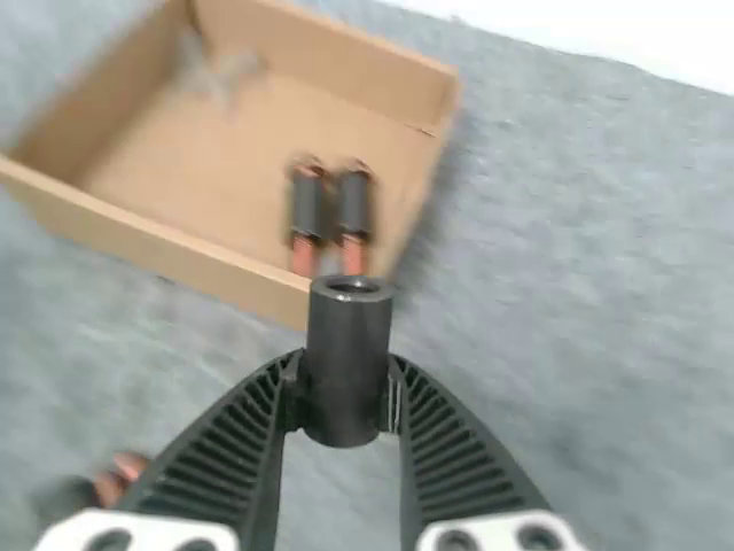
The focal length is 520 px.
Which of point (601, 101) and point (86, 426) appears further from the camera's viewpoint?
point (601, 101)

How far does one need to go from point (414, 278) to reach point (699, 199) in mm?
192

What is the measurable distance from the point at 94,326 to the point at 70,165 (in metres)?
0.09

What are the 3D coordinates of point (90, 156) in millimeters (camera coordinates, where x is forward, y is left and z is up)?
(259, 144, 60)

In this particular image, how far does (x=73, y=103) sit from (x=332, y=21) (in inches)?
5.33

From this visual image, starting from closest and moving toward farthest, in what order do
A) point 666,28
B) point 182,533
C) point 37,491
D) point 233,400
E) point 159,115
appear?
point 182,533
point 233,400
point 37,491
point 159,115
point 666,28

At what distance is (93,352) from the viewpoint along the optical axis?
212 millimetres

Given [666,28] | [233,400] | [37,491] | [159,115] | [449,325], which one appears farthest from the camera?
[666,28]

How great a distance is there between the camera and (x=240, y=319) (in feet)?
0.74

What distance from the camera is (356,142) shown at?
294 mm

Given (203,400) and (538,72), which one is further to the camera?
(538,72)

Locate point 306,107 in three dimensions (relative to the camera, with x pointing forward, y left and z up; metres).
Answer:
(0.304, 0.042, 0.099)

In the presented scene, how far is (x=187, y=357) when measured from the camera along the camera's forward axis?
0.21 meters

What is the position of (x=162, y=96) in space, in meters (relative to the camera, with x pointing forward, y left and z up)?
(0.295, 0.123, 0.102)

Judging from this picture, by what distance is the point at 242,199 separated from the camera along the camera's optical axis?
26.4 centimetres

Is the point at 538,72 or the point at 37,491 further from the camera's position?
the point at 538,72

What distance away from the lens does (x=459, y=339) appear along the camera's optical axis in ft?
0.76

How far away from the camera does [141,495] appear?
79 millimetres

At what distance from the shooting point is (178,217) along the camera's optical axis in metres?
0.25

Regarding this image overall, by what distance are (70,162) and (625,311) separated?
0.28m

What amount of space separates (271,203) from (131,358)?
0.10m

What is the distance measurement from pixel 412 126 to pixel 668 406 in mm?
196

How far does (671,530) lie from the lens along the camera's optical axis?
197 millimetres
